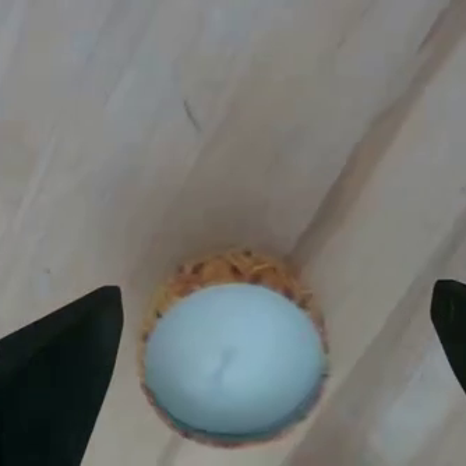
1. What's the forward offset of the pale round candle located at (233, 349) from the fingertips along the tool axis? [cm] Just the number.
2.1
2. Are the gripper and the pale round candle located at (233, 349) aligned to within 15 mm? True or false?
False.
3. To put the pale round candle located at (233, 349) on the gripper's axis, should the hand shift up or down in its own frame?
down
